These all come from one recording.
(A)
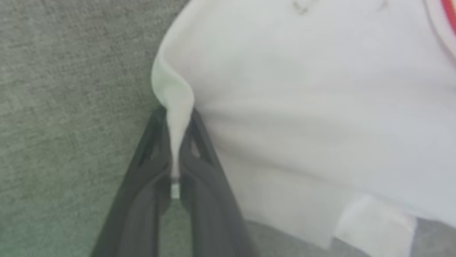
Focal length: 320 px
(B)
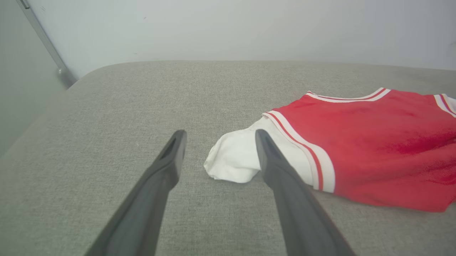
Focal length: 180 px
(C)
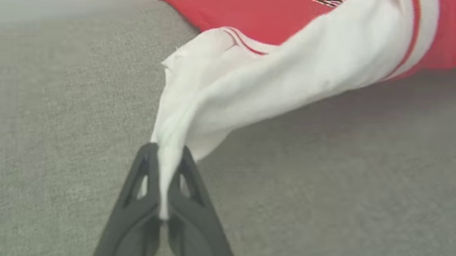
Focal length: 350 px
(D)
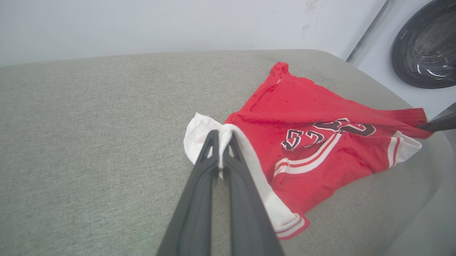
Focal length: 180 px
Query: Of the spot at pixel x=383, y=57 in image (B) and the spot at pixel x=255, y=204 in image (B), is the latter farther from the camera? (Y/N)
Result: N
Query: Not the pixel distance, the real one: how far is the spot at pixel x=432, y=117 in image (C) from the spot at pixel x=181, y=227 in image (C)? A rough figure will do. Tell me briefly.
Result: Around 22 centimeters, point to point.
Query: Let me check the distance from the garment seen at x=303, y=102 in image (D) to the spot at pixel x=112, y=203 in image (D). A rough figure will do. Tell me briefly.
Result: Somewhere around 33 centimeters.
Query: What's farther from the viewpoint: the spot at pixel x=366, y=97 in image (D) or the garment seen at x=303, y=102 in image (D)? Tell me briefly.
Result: Farther: the spot at pixel x=366, y=97 in image (D)
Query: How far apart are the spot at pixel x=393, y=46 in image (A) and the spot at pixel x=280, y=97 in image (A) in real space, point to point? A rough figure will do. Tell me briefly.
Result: Best guess: 4 centimeters.
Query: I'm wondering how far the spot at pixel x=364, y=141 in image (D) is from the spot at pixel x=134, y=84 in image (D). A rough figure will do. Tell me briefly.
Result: Just about 39 centimeters.
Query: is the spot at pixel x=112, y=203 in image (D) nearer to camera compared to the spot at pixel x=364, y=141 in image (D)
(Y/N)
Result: Y
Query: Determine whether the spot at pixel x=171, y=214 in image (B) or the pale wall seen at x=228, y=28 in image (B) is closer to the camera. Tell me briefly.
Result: The spot at pixel x=171, y=214 in image (B), it seems.
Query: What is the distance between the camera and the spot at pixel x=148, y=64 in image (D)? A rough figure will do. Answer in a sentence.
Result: It's roughly 36 centimeters from the lens.
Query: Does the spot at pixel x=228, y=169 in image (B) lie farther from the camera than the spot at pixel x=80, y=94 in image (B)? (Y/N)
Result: N
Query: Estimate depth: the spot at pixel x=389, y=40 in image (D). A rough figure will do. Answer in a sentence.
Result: The depth is 90 centimeters.
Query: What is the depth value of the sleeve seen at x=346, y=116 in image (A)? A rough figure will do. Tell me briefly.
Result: 11 centimeters from the camera.
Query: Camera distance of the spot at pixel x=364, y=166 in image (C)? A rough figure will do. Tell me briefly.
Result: 20 centimeters, roughly.
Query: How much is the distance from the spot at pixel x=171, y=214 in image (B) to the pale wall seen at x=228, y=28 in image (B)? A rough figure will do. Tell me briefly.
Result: 53 centimeters
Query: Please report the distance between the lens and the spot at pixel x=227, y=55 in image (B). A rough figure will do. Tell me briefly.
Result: Roughly 59 centimeters from the viewpoint.
